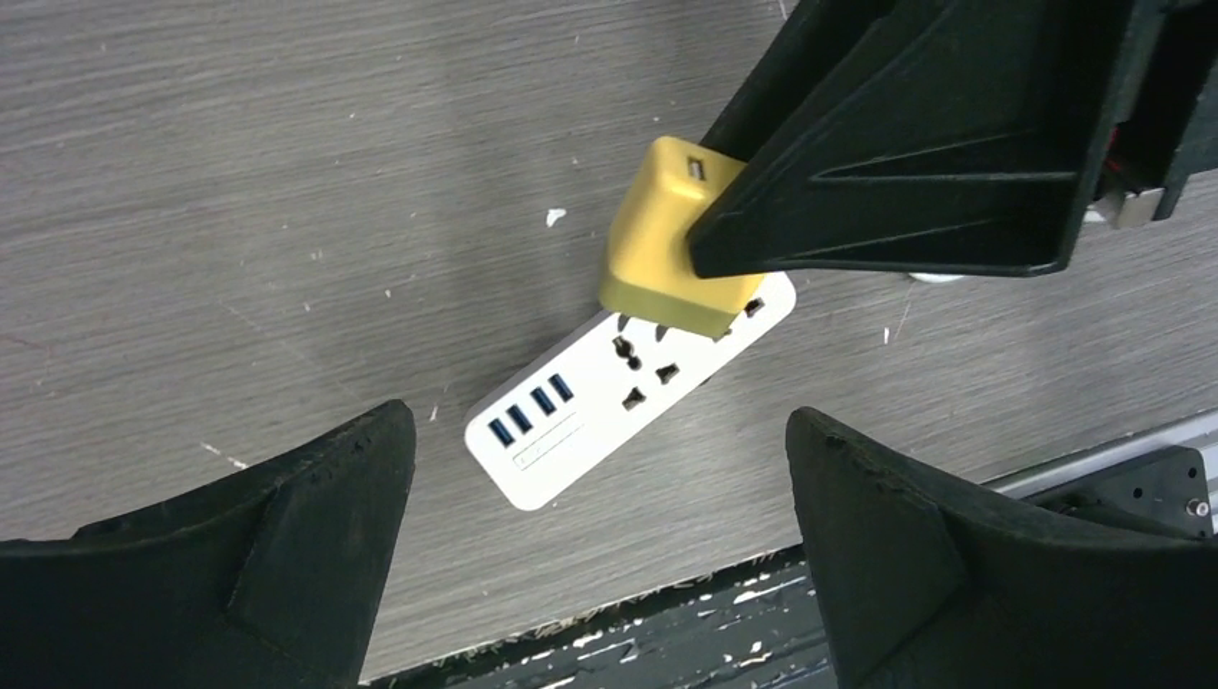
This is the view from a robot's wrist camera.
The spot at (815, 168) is 16.8 cm above the table.
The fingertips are 14.6 cm off the table.
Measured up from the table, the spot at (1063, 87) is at 19.5 cm.
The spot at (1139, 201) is 19.2 cm above the table.
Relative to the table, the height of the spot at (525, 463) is 3.1 cm.
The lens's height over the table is 29.1 cm.
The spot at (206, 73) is 0.0 cm above the table.
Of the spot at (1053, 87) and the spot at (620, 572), the spot at (620, 572) is lower.
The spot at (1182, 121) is 20.1 cm above the table.
